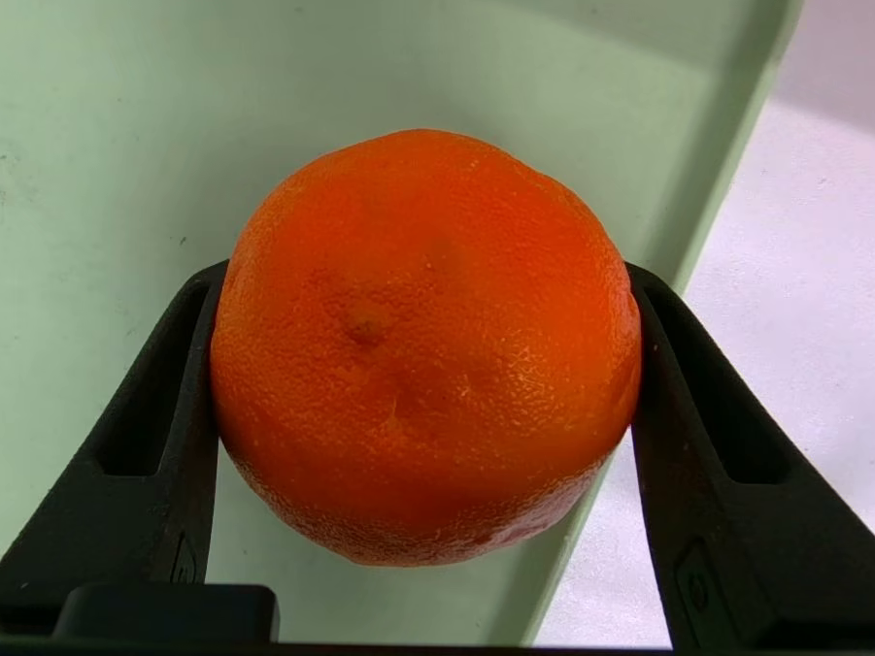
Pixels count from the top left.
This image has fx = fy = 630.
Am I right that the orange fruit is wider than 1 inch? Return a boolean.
true
